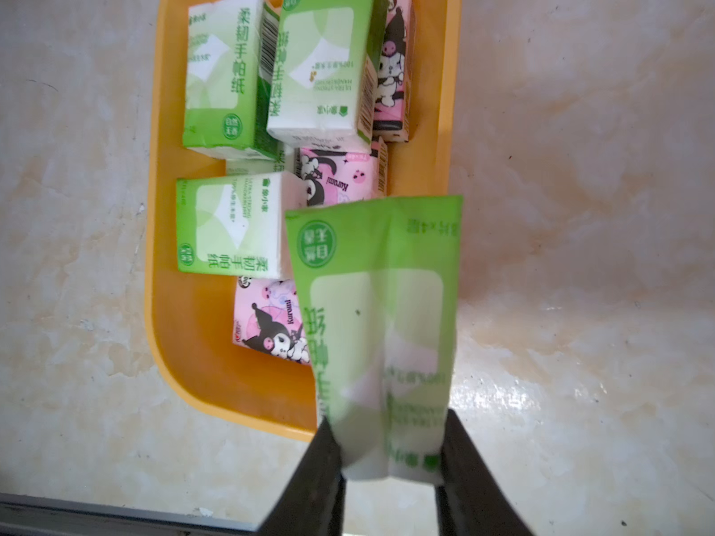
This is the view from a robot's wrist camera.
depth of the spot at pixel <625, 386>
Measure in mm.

I'd say 160mm.

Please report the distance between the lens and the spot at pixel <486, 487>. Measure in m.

The camera is 0.062m from the spot at pixel <486, 487>.

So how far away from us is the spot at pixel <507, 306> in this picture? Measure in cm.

18.0cm from the camera.

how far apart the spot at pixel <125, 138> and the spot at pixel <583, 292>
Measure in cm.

I'd say 37.8cm.

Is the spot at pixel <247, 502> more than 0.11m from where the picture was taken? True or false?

True.

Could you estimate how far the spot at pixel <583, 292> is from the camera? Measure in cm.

I'd say 16.6cm.

